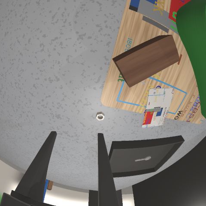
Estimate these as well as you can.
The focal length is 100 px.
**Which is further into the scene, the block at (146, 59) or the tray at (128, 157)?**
the tray

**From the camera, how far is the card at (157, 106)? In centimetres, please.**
17.0 cm

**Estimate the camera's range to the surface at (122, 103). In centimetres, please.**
16.4 cm

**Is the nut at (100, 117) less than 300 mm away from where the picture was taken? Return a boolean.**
true

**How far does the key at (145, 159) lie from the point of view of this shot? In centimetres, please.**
26.2 cm

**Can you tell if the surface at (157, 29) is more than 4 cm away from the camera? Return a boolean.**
true

